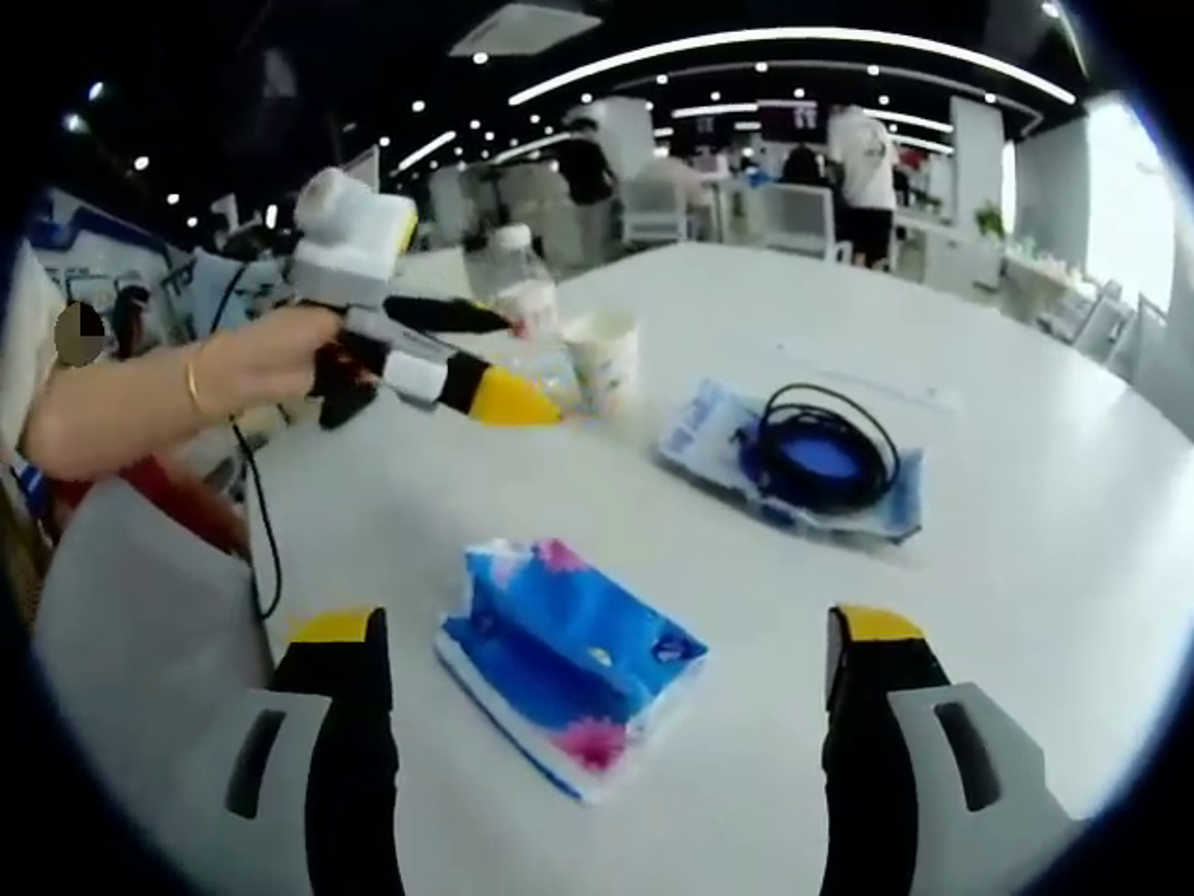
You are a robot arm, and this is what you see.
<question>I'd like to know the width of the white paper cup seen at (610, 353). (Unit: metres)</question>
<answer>Approximately 0.06 metres.</answer>
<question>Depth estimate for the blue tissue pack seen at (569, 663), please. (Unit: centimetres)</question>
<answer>Approximately 16 centimetres.</answer>
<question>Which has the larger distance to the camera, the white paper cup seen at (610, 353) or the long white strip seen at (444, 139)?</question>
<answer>The long white strip.</answer>
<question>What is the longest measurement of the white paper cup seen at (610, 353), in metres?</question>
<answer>Approximately 0.10 metres.</answer>
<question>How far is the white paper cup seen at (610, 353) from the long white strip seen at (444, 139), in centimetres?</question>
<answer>Approximately 504 centimetres.</answer>
